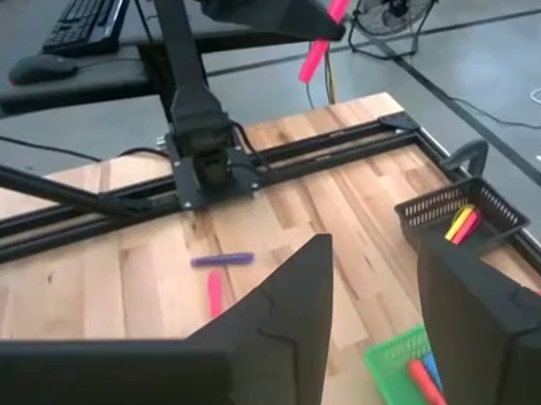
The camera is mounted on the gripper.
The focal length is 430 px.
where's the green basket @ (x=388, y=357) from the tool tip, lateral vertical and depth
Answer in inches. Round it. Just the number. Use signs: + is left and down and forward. (-2, 12, 11)
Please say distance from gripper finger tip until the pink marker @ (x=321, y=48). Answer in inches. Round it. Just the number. 9
